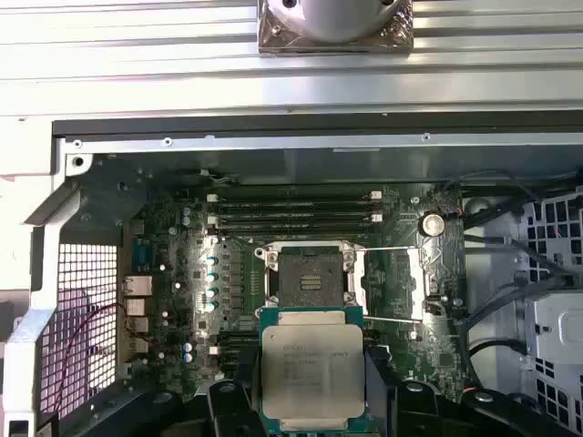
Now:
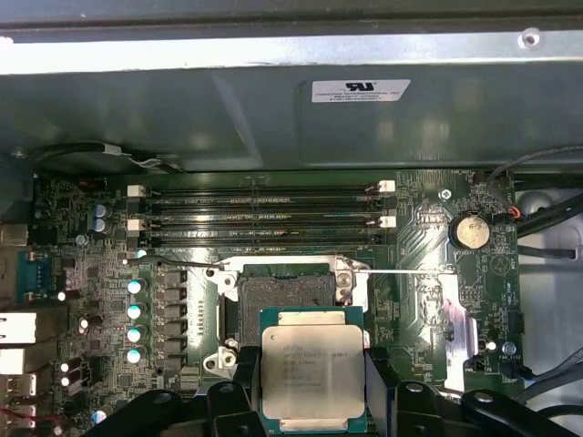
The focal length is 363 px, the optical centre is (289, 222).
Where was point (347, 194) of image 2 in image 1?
[350, 200]
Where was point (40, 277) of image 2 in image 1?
[146, 255]
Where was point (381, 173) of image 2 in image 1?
[372, 186]
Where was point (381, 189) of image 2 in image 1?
[372, 197]
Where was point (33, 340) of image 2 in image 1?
[150, 293]
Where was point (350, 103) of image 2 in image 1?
[353, 152]
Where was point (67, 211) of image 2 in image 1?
[162, 212]
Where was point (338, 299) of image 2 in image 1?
[344, 269]
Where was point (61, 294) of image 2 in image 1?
[162, 266]
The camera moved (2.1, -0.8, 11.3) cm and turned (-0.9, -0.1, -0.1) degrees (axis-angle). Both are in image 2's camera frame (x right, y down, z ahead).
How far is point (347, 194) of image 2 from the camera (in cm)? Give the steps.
Same point in image 1: (350, 200)
Lens distortion: small
Without the rotation = (350, 200) rotated by (0.9, 0.1, 0.1) degrees = (351, 194)
Parallax in x = 351 - 347 = 4 px, too small to triangulate
Estimated depth ≈ 22.3 cm
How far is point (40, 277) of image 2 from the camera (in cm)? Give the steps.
Same point in image 1: (146, 255)
Lens distortion: small
Without the rotation = (146, 255) rotated by (0.9, 0.1, 0.1) degrees = (147, 249)
Parallax in x = 147 - 40 = 107 px
Pixels from centre = 147 - 289 = -142 px
Depth = (focal length × move right - pixels from centre × move ahead) / parallax = (363 × 2.1 - (-142) × 11.3) / 107 = (762.3 - (-1604.6)) / 107 = 2366.9 / 107 = 22.1 cm
